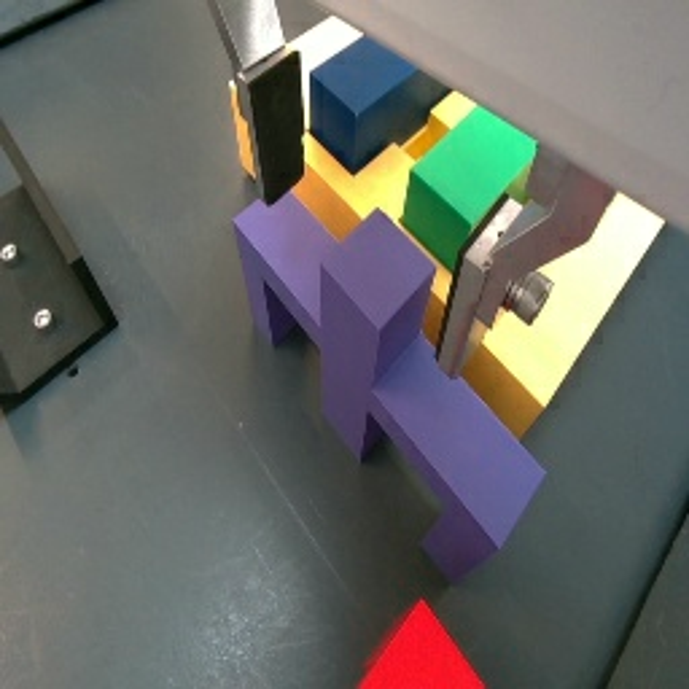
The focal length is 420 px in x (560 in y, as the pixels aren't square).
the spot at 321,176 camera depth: 9.1 in
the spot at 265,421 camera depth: 9.1 in
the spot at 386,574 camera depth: 8.0 in
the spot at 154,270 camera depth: 10.6 in
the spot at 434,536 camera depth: 7.4 in
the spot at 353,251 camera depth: 5.9 in
